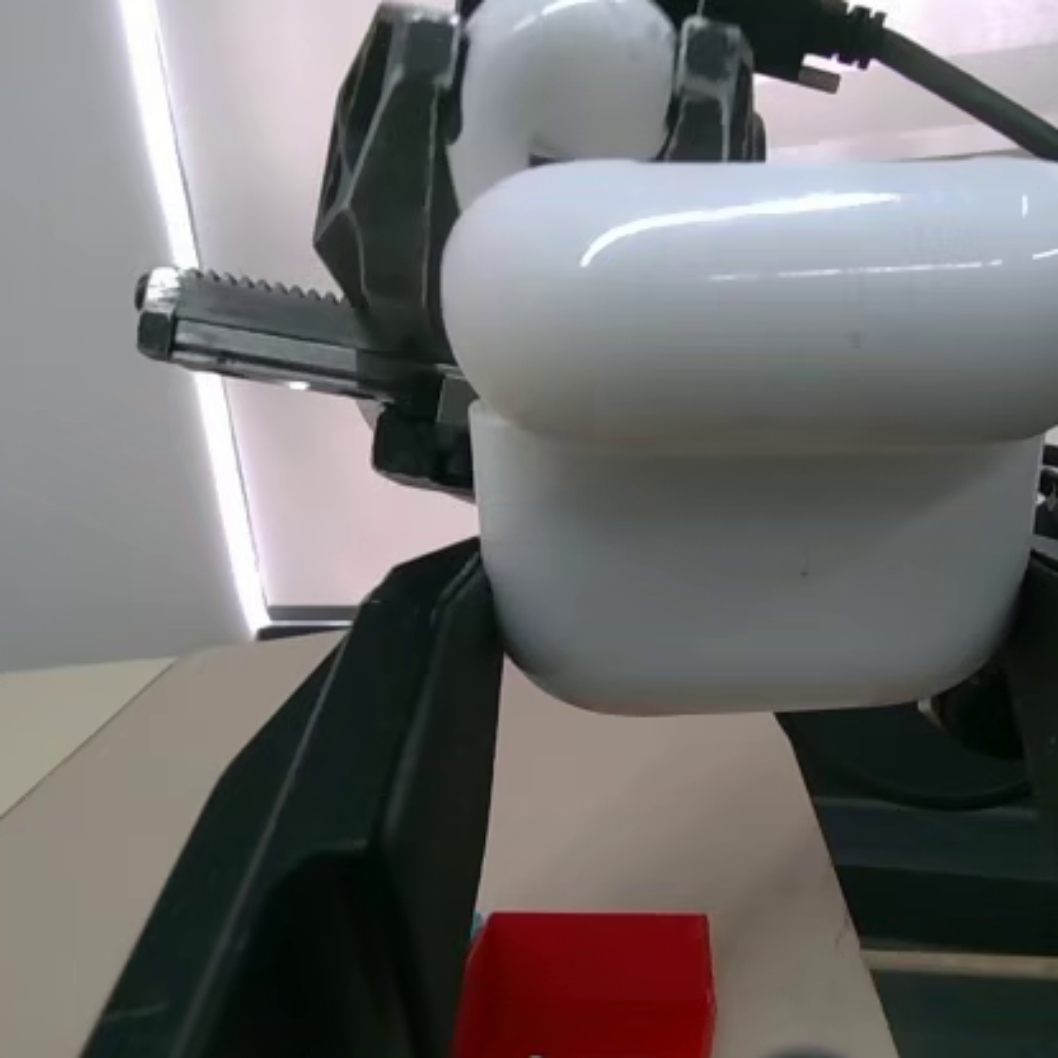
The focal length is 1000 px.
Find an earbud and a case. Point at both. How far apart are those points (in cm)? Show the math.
Earbud: at (568, 59), depth ≈ 9.0 cm
Case: at (769, 436), depth ≈ 7.3 cm
Offset in the image plane ≈ 3.9 cm
Depth offset = 9.0 - 7.3 = 1.7 cm
Total distance = sqrt(offset in the image plane^2 + depth offset^2) = sqrt(3.9^2 + 1.7^2) = 4.3 cm
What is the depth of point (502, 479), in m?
0.084
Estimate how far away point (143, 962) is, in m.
0.058
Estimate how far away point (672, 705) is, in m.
0.091
